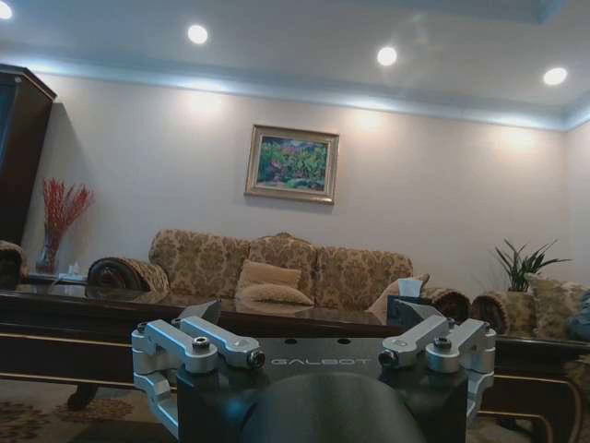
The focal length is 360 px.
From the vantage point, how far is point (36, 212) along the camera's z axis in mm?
3069

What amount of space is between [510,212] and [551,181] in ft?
1.806

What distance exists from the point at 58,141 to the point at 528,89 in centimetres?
425.4

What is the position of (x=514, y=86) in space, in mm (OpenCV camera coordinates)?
(2016, -1268, 3239)

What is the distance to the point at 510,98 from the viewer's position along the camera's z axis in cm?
342.4

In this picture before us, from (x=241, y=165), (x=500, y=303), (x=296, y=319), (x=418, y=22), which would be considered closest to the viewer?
(x=296, y=319)

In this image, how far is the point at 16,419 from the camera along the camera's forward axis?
137.7 cm

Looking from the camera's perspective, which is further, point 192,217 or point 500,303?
point 192,217

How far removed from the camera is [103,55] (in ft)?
10.965

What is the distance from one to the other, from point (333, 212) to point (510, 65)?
1.902 metres

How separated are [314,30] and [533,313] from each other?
2.429 metres

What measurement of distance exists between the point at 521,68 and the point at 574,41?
386mm

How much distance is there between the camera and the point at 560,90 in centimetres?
323.9

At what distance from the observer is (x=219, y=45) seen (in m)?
3.066

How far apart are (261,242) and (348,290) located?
2.561 ft

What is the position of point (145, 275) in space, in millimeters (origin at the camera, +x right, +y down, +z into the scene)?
(-897, 301, 2215)

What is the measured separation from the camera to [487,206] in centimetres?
333.7

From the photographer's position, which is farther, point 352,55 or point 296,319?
point 352,55

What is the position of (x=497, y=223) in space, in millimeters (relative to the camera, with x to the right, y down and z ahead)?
(1892, -25, 3315)

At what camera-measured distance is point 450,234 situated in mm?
3267

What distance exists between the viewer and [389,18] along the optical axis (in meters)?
2.599

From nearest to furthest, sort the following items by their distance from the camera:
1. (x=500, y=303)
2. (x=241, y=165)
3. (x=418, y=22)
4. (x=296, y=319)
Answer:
1. (x=296, y=319)
2. (x=500, y=303)
3. (x=418, y=22)
4. (x=241, y=165)

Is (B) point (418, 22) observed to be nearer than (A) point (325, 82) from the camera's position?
Yes
